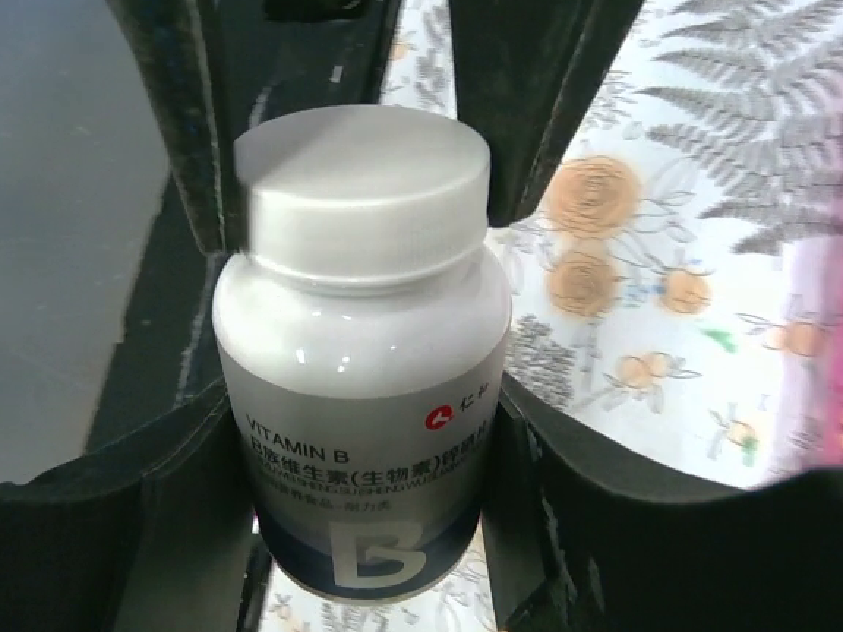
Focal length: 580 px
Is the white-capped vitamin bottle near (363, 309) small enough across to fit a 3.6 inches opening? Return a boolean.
true
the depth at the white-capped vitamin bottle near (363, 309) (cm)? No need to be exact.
8 centimeters
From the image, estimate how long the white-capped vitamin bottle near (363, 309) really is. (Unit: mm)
89 millimeters
